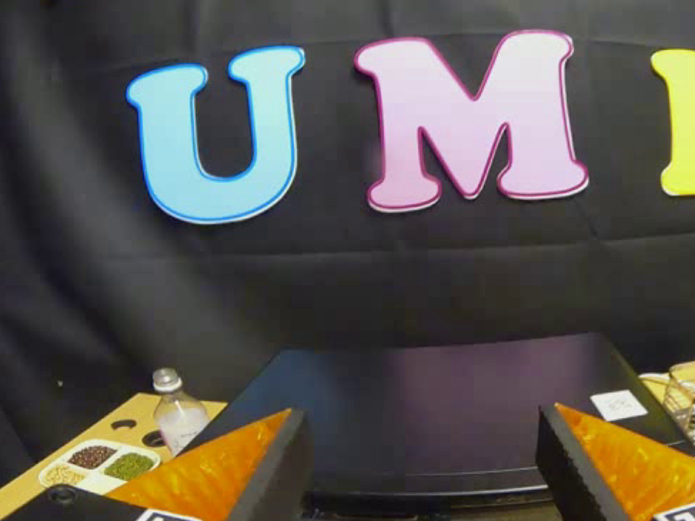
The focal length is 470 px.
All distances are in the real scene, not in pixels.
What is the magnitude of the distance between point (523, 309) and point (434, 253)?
0.18 metres

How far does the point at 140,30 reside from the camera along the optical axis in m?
0.69

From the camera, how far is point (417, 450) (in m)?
0.26

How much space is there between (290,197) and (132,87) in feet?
1.24

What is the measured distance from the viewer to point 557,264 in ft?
2.24

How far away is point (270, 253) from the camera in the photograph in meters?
0.74

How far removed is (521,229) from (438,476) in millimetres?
538

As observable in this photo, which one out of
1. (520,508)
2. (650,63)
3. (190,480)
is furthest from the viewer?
(650,63)

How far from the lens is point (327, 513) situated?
227mm

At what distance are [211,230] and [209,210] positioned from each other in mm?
37

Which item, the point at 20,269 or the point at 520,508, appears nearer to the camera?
the point at 520,508

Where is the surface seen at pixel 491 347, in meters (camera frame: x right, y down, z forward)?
(0.127, 0.092, 0.399)

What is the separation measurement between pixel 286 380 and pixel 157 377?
15.0 centimetres

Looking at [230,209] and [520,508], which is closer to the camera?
[520,508]

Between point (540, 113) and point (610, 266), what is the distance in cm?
30.8

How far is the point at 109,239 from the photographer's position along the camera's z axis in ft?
2.49

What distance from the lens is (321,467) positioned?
0.842 feet

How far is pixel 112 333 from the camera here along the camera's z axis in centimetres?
78.9

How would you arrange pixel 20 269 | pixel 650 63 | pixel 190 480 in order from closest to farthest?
pixel 190 480 → pixel 650 63 → pixel 20 269

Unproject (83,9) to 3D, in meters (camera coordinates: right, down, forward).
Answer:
(-0.556, -0.542, 0.686)

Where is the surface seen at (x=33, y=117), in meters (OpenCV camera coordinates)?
(-0.640, -0.298, 0.731)

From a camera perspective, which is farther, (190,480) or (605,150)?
(605,150)

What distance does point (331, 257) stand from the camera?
2.390ft
